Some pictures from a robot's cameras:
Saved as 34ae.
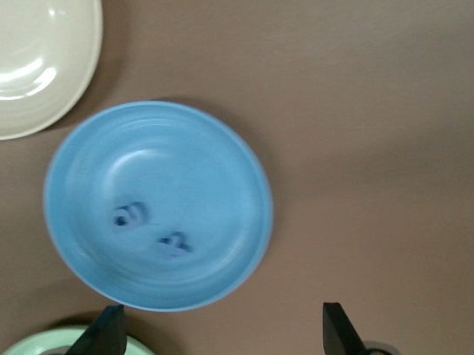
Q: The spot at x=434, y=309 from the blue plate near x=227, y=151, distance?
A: 28.7 centimetres
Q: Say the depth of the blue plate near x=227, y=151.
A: 29.6 centimetres
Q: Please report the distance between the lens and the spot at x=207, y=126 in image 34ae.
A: 28.5 centimetres
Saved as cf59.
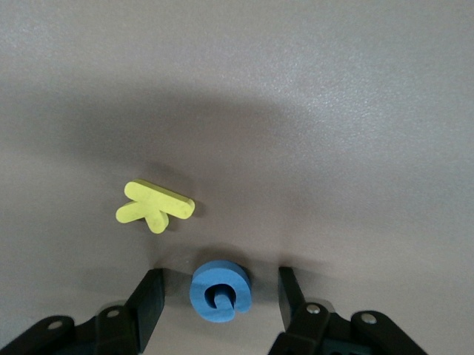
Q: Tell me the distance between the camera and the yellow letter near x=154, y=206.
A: 13.6 centimetres
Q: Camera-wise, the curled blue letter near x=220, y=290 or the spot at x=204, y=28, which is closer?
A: The spot at x=204, y=28
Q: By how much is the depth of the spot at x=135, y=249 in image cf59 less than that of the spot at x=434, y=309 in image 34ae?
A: 20.7 centimetres
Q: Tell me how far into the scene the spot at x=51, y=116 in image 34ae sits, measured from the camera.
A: 27.9 centimetres
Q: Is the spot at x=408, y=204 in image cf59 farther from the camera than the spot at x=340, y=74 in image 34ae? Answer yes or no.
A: No
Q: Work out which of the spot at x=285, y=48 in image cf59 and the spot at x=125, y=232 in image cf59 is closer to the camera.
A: The spot at x=285, y=48 in image cf59
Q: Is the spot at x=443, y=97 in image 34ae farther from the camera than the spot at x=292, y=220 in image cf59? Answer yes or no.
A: Yes
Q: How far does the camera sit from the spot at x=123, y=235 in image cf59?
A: 14.7 centimetres
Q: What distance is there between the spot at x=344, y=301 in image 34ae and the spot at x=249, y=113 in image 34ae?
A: 22.3 centimetres
